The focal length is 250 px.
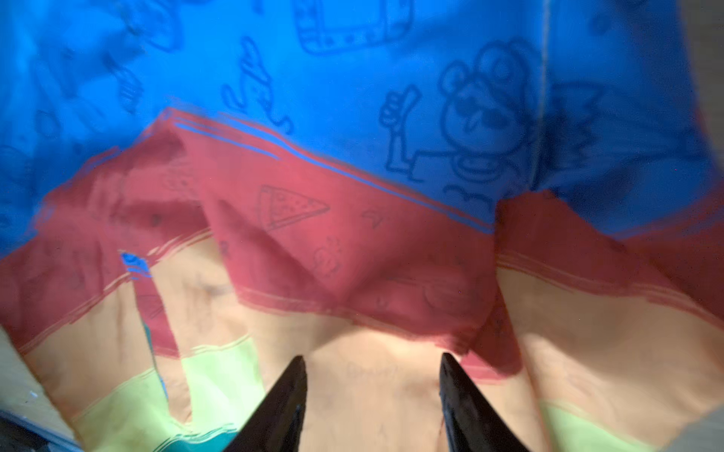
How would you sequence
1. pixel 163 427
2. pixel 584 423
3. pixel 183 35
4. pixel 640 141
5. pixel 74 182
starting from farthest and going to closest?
pixel 163 427
pixel 74 182
pixel 584 423
pixel 183 35
pixel 640 141

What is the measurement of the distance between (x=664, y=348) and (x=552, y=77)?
98 mm

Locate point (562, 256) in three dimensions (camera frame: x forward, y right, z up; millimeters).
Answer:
(87, 68, -10)

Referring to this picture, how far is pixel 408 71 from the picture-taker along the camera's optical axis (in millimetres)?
66

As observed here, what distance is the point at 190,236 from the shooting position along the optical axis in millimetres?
121

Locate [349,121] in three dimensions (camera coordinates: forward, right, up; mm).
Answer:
(75, -4, 28)

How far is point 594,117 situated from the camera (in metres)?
0.06

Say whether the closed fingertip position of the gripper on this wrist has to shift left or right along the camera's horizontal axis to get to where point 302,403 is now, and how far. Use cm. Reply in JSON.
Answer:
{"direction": "left", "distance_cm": 2.3}

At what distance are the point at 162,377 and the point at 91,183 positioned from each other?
0.12 m

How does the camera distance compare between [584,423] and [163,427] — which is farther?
[163,427]

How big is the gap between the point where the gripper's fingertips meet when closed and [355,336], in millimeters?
13

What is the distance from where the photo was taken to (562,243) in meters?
0.09

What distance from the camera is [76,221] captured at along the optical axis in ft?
0.47

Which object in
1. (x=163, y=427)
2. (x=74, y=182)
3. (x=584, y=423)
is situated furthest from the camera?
(x=163, y=427)

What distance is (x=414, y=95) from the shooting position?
2.69 inches

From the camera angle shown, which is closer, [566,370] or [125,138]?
[566,370]

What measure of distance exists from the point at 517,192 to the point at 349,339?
0.265 ft

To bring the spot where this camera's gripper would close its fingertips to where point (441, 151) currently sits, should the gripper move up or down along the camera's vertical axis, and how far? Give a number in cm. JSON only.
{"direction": "up", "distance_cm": 7.0}

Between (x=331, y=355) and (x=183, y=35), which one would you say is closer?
(x=183, y=35)

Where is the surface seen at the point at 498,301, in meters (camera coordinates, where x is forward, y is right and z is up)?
(0.095, 0.050, -0.027)

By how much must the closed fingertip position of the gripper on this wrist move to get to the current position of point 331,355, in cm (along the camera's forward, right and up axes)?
(0.9, -1.4, 0.0)

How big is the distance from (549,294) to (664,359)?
1.76 inches

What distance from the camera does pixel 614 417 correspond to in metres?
0.10

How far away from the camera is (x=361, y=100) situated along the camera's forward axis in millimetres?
72

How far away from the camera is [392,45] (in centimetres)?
6.4

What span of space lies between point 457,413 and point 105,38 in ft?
0.59

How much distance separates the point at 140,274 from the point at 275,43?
0.483 ft
